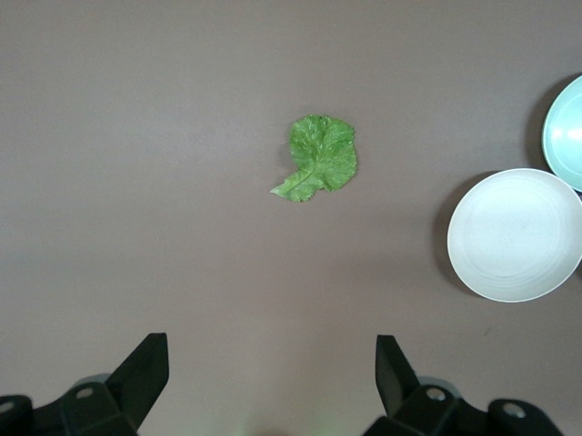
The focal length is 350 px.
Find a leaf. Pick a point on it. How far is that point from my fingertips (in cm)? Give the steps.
Where the fingertips would meet: at (271, 355), depth ≈ 16.4 cm
Leaf: at (320, 140), depth ≈ 58.5 cm
Forward = object depth − fingertip depth = 58.5 − 16.4 = 42.1 cm
Right of the fingertips ≈ 5.4 cm
Down from the fingertips ≈ -19.8 cm
Total distance = √(forward² + right² + down²) = √(42.1² + 5.4² + (-19.8)²) = 46.8 cm
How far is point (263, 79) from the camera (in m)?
0.586
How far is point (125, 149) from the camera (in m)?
0.615
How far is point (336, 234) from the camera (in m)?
0.620
